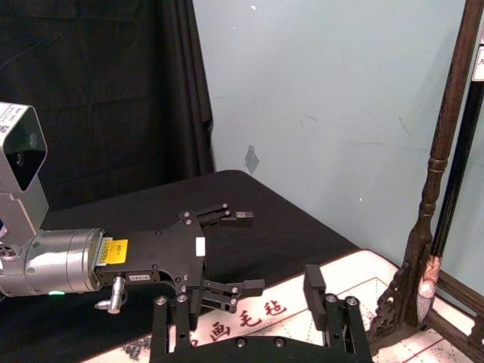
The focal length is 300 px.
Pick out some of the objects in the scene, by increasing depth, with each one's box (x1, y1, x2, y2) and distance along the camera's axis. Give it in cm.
calligraphy brush: [417, 39, 484, 324], 24.5 cm
dark wooden brush stand: [368, 0, 484, 362], 30.0 cm
white calligraphy mat: [85, 250, 473, 363], 36.4 cm
black curtain: [0, 0, 213, 209], 77.4 cm

